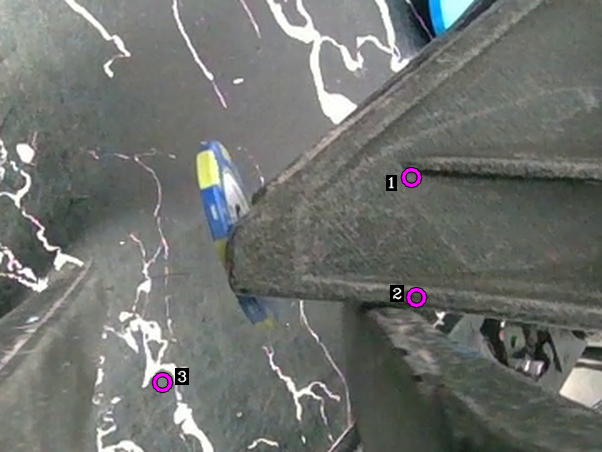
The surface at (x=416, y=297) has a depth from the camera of 12.2cm.
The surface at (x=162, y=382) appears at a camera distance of 20.8cm.
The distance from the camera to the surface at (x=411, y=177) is 12.0cm.
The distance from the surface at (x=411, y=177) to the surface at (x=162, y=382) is 11.8cm.
